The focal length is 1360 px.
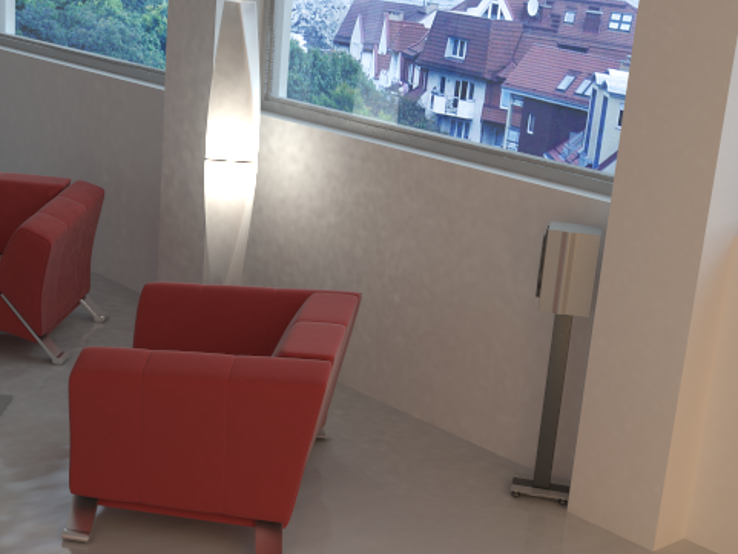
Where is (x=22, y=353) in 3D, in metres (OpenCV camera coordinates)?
(-1.73, 0.38, 6.66)

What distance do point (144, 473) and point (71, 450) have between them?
28 cm

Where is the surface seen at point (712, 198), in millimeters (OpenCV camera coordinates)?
(1172, -267, 4853)

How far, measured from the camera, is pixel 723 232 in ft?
16.3

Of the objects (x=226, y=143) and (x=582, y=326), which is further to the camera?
(x=226, y=143)

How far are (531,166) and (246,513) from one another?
1.95m

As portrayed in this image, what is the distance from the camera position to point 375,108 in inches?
253

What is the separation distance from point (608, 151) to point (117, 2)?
348cm

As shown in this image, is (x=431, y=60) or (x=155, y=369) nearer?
(x=155, y=369)

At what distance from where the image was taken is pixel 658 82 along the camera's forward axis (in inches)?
194

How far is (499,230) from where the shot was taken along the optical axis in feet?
19.0

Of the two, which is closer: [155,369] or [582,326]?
[155,369]

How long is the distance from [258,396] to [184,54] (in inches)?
108

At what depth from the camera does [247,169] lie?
6.38m

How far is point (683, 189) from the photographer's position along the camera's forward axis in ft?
16.1

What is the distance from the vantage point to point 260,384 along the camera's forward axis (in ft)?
15.2

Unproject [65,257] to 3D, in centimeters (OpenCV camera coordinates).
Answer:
(-152, -10, 672)

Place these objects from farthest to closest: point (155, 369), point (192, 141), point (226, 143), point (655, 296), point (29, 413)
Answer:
point (192, 141)
point (226, 143)
point (29, 413)
point (655, 296)
point (155, 369)

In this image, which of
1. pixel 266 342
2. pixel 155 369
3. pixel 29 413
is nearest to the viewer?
pixel 155 369

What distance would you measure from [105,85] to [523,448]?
343 centimetres

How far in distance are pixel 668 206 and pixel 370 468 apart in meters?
1.65

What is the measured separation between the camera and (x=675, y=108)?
16.1 feet

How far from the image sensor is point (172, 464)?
4.81 meters
